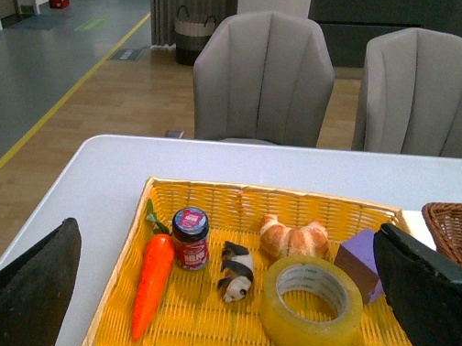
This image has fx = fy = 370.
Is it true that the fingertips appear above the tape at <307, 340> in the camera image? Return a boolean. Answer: true
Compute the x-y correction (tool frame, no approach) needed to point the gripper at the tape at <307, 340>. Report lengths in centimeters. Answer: right: 11.3; down: 28.4
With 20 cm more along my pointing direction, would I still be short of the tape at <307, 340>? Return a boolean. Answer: false
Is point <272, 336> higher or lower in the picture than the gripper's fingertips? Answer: lower
